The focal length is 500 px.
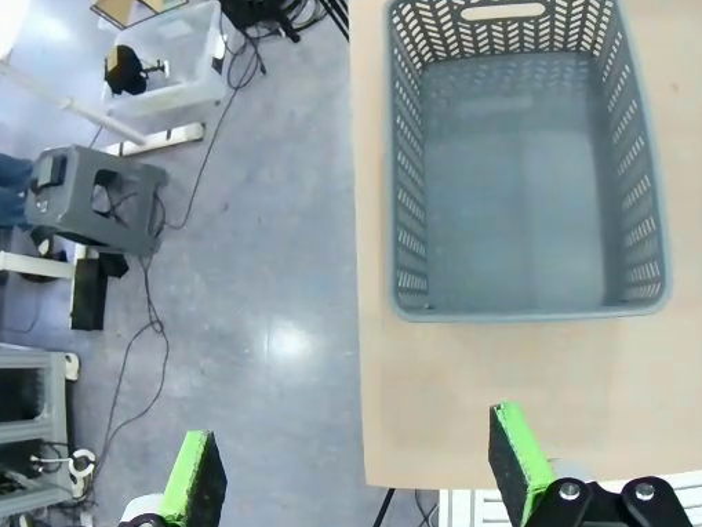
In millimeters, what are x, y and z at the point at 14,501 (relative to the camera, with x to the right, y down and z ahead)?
(-1267, 875, 1411)

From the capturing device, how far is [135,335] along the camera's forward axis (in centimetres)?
172.2

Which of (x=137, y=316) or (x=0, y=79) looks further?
(x=0, y=79)

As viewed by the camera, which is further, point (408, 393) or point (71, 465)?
point (71, 465)

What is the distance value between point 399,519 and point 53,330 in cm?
162.8

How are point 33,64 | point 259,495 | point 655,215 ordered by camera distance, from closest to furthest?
1. point 655,215
2. point 259,495
3. point 33,64

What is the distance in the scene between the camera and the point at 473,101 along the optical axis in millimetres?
512

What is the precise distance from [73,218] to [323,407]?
0.981 metres

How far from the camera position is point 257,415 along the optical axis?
4.942ft

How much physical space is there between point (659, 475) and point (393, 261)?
0.352 metres

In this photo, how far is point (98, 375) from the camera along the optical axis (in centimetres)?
176.8

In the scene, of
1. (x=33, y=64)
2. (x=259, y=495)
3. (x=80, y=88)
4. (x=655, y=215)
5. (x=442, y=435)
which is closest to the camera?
(x=655, y=215)

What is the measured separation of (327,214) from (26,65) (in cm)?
234.6

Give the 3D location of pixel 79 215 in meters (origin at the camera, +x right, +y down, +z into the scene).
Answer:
(-0.864, -0.156, 1.425)

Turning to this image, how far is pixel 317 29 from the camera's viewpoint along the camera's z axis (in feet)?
5.352

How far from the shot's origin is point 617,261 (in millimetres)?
445

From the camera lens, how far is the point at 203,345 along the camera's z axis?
63.35 inches

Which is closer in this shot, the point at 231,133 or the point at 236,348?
the point at 236,348

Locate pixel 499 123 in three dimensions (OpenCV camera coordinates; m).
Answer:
(0.157, -0.149, 0.500)

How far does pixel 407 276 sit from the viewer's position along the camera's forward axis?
1.422 ft

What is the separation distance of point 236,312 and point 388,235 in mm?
1264

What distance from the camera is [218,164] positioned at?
1.691m

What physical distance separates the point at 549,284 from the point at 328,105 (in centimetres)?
125.8
